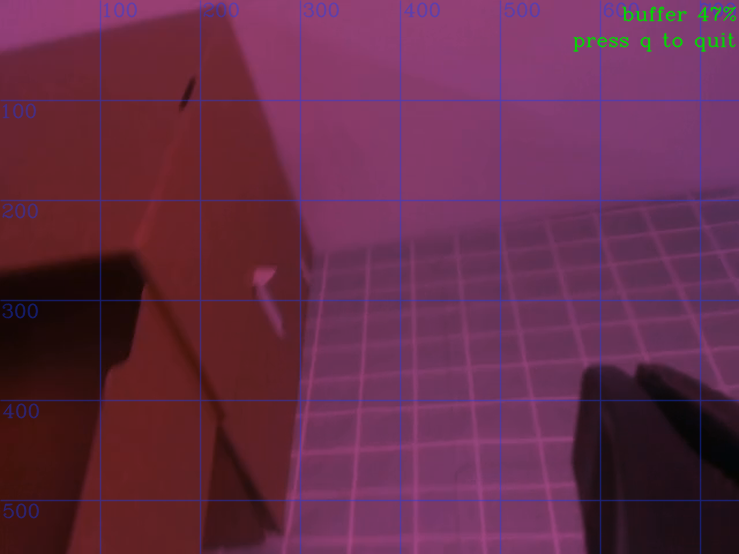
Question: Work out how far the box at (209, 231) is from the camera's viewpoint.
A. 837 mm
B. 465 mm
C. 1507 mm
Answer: B.

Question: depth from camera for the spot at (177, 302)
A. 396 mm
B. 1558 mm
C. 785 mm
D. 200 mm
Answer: A.

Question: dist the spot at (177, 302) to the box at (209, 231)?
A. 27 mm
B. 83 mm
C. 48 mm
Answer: B.

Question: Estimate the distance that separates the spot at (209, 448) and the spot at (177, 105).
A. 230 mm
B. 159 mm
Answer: A.

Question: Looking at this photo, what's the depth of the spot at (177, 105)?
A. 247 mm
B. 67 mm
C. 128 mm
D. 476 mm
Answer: D.

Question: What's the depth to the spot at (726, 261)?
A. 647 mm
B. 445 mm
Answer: A.

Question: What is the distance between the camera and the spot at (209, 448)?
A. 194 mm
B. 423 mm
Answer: B.

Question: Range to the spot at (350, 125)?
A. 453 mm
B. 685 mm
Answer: B.

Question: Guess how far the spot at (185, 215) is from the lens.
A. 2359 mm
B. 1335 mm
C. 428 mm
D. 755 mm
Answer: C.

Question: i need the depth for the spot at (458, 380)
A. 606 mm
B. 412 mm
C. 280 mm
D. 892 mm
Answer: A.

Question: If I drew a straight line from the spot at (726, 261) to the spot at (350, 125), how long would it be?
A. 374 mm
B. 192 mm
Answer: A.

